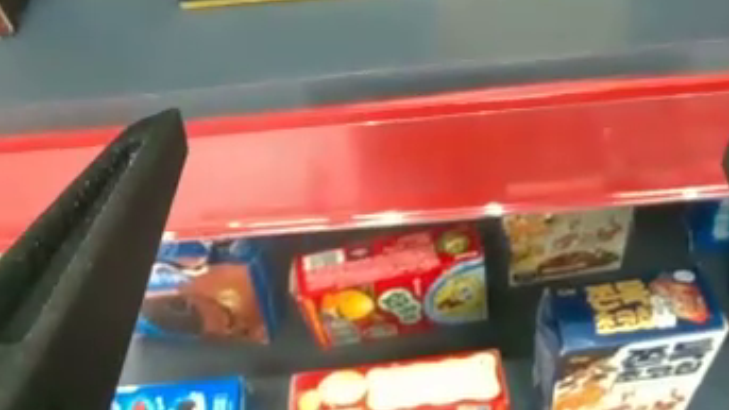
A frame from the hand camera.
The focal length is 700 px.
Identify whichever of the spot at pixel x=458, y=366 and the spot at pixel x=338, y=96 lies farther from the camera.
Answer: The spot at pixel x=458, y=366 is the farther one.
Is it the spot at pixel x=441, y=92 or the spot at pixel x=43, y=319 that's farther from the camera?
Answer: The spot at pixel x=441, y=92 is farther.
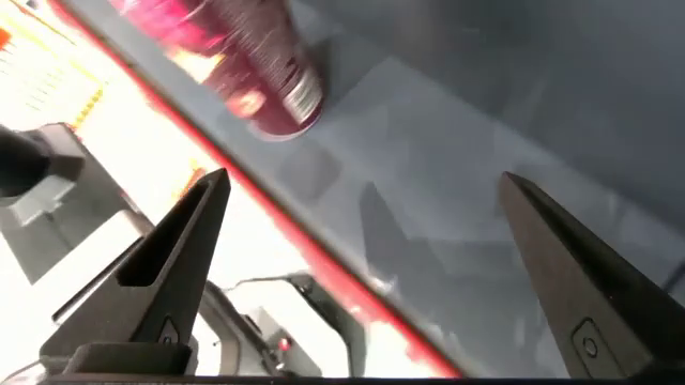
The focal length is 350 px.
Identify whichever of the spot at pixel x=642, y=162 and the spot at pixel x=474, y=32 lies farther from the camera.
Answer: The spot at pixel x=474, y=32 is the farther one.
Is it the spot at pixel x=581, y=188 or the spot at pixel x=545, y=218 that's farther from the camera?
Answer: The spot at pixel x=581, y=188 is farther.
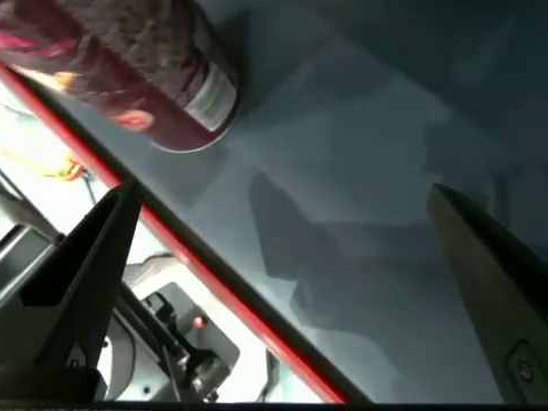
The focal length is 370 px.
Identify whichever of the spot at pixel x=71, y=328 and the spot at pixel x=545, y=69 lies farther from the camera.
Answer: The spot at pixel x=545, y=69 is the farther one.
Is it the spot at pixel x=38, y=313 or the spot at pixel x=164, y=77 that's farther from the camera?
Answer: The spot at pixel x=164, y=77 is farther.
